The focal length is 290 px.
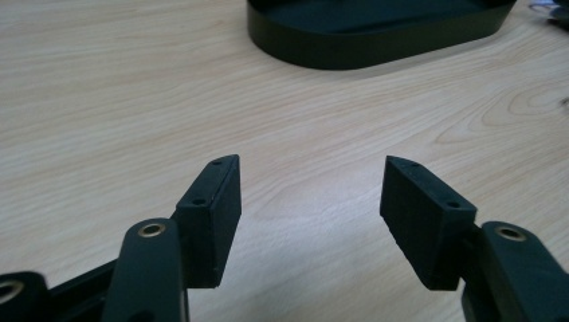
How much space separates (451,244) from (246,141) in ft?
0.448

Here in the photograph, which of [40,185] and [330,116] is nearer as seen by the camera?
[40,185]

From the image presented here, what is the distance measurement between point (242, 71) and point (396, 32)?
13.0 cm

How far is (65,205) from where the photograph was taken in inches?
5.97

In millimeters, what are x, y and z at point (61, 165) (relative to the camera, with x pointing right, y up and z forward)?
(-131, -3, 169)

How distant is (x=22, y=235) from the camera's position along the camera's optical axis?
140 millimetres

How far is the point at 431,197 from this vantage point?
0.244 feet

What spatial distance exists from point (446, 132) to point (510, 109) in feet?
0.215

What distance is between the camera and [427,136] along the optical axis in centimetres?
19.5

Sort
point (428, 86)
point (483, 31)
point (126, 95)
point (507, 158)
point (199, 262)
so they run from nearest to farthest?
point (199, 262)
point (507, 158)
point (126, 95)
point (428, 86)
point (483, 31)

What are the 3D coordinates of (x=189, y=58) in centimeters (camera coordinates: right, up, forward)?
(-8.1, 8.8, 24.8)

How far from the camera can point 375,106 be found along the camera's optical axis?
21.4 cm

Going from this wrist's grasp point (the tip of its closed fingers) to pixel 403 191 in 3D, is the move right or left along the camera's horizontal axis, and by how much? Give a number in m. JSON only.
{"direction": "right", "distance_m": 0.026}

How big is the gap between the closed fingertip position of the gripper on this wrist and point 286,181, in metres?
0.054

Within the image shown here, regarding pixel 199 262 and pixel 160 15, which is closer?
pixel 199 262

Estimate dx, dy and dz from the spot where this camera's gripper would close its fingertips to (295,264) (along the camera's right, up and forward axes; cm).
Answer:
(-0.4, -4.1, 2.3)

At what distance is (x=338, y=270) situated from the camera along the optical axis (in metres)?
0.135

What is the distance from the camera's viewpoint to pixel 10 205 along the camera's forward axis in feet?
0.494

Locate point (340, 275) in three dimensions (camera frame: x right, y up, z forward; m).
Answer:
(0.025, -0.053, 0.133)

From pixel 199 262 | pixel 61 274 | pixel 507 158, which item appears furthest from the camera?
pixel 507 158

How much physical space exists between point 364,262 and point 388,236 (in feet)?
0.065

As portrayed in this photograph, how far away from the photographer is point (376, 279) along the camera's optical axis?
133mm

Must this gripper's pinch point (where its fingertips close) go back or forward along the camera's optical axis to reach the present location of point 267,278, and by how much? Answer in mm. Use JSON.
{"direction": "forward", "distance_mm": 18}

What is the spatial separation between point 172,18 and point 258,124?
0.606 feet

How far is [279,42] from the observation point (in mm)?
238

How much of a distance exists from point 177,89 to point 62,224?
11.8cm

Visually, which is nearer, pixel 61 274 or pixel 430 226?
pixel 430 226
